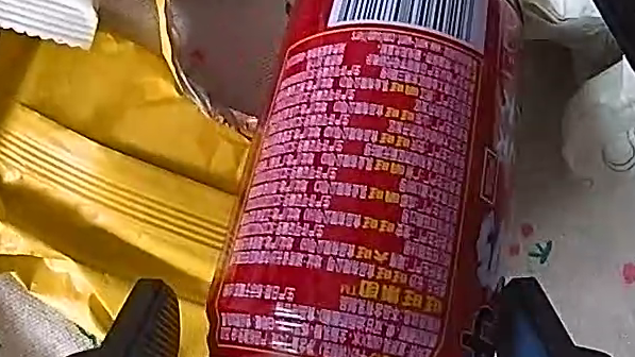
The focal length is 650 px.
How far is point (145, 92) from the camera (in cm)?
13.5
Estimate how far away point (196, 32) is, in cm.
15.2
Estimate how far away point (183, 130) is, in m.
0.13
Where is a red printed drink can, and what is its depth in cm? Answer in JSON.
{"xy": [383, 175], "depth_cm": 9.5}
